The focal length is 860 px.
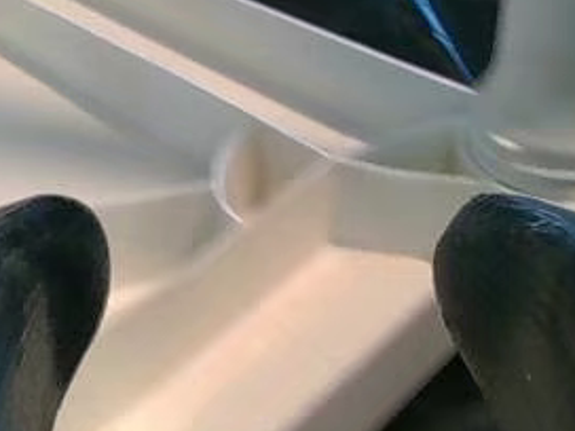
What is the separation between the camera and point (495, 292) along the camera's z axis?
0.093 meters

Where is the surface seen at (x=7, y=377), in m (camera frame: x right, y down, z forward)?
(-0.023, 0.013, 0.069)

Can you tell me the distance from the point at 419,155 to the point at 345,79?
0.175 ft

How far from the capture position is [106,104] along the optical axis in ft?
1.006

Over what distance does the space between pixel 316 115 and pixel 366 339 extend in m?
0.118

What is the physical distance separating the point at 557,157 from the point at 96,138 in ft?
0.491

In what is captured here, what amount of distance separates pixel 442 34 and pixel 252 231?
5.84 inches

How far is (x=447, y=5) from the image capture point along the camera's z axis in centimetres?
34.7

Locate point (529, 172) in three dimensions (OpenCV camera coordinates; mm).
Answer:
(64, -12, 235)

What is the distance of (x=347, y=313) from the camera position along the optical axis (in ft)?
0.691

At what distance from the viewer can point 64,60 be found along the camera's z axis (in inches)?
12.71

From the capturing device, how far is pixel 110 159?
283mm

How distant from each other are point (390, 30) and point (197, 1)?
7.6cm

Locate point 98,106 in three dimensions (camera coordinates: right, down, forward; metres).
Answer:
(-0.069, -0.040, 0.307)

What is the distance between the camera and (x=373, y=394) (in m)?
0.206

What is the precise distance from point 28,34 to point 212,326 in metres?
0.182

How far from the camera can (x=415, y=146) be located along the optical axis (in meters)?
0.248

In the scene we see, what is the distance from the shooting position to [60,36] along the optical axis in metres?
0.323
